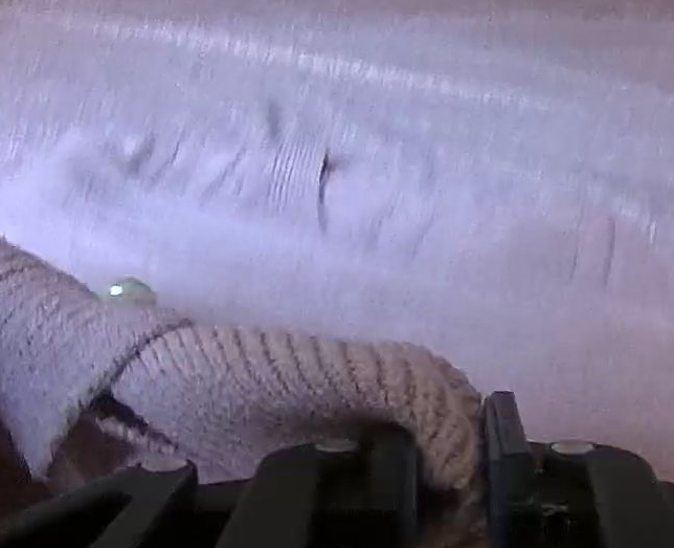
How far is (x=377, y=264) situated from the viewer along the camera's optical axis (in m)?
0.405

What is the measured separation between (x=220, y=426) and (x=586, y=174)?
1.456 feet

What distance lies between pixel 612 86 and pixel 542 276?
15.77 inches

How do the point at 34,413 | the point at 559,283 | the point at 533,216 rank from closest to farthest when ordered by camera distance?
the point at 34,413, the point at 559,283, the point at 533,216

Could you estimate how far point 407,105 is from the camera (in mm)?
631

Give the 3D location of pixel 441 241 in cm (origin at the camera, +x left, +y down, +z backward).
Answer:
(-5.7, -1.8, -43.0)

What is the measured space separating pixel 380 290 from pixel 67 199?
20.5cm

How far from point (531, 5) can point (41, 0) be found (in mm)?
694

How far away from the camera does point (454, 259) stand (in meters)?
0.414

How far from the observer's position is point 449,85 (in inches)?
26.81

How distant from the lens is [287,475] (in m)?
0.093

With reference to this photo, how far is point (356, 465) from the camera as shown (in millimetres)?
102

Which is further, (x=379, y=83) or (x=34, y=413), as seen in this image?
(x=379, y=83)

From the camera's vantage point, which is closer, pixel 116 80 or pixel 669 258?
pixel 669 258

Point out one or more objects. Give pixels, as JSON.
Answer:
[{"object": "garment", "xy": [40, 304]}]

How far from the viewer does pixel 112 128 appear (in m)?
0.559

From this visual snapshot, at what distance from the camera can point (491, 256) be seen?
1.370 feet

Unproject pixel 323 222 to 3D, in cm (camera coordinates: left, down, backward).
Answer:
(0.8, -2.9, -44.6)
